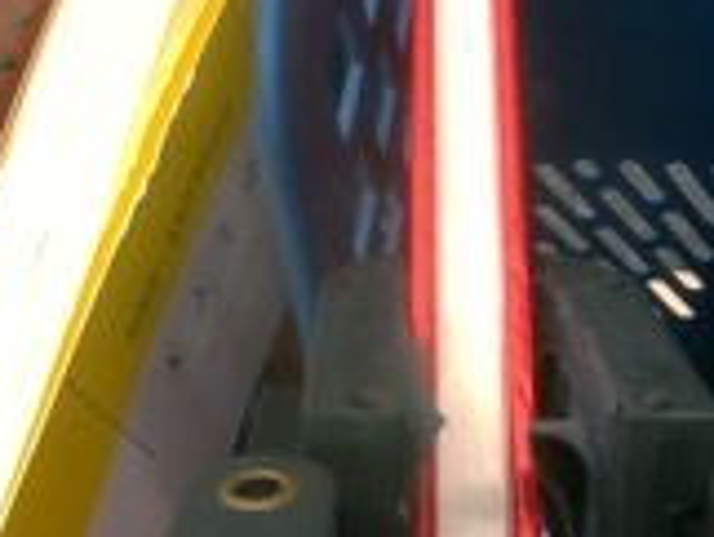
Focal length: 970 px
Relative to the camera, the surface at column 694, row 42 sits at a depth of 18.9cm.
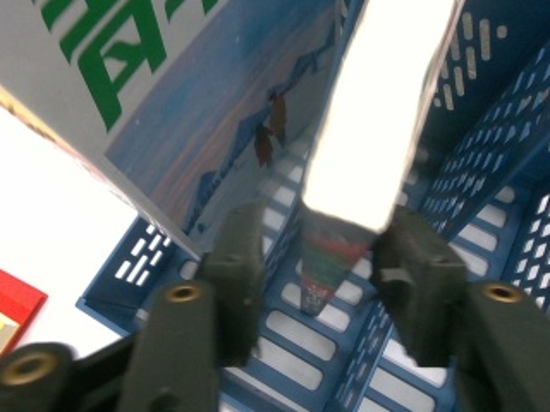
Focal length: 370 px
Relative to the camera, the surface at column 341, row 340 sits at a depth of 28.7cm.
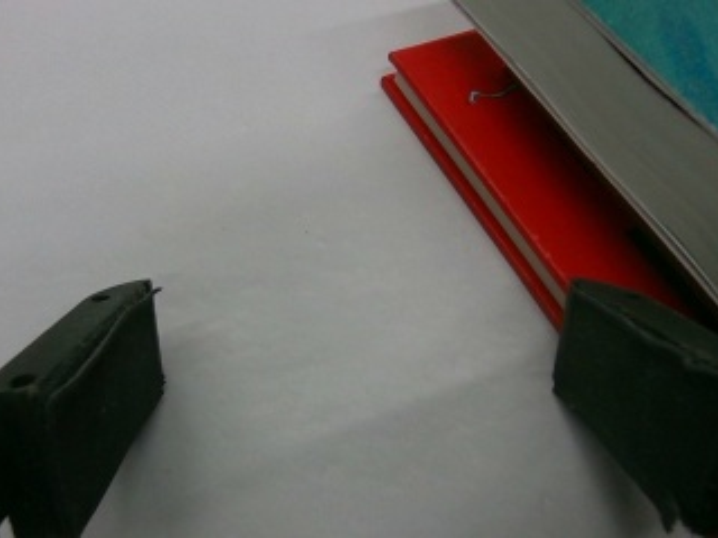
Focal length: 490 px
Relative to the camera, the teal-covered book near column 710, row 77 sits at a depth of 8.0cm.
